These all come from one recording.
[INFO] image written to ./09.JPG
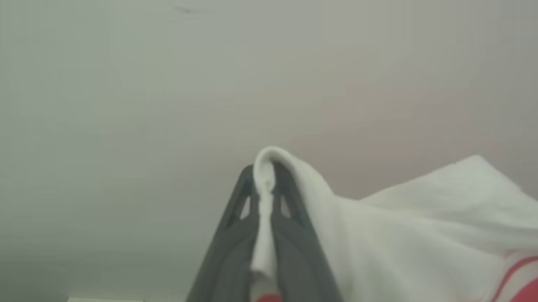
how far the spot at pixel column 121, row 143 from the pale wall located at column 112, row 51 Approx. 7.9 centimeters.
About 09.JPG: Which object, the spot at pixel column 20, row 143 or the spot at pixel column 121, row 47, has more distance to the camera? The spot at pixel column 20, row 143.
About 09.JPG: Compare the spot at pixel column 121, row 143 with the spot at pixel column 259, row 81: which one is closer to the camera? The spot at pixel column 259, row 81.
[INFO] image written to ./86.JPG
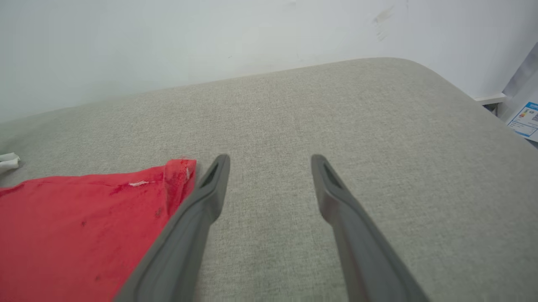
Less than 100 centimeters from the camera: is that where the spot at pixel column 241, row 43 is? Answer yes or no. Yes.
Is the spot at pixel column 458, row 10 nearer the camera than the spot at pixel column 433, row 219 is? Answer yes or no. No.
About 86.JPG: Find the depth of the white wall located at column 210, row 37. Approx. 46.1 centimeters.
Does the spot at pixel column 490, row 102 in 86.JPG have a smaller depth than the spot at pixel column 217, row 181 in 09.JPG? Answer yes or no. No.
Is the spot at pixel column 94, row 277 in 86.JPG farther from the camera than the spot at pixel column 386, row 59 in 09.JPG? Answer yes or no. No.
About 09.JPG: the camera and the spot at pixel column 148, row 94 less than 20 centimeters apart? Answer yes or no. No.
